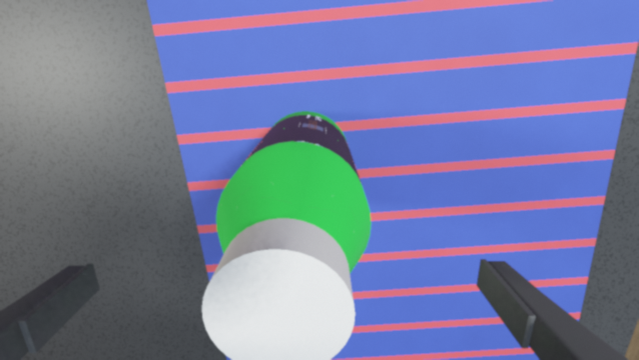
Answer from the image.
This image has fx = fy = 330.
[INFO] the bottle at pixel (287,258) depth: 6 cm
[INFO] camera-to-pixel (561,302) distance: 22 cm
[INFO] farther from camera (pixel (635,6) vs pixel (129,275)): pixel (129,275)
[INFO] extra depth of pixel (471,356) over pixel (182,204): 3 cm
